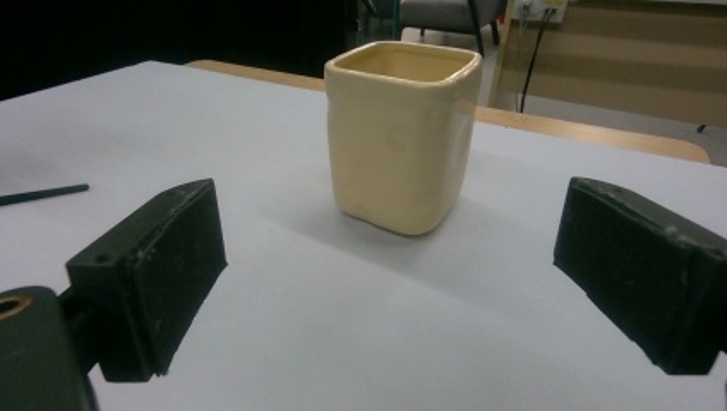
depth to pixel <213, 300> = 222mm.
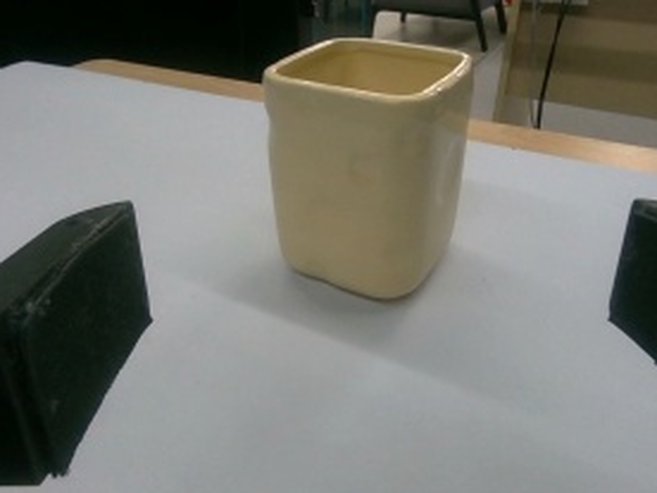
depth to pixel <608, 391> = 218mm.
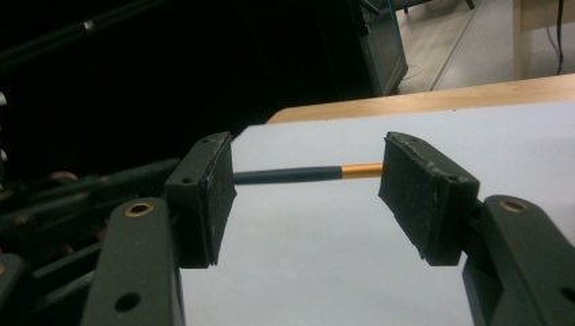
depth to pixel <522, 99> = 378mm.
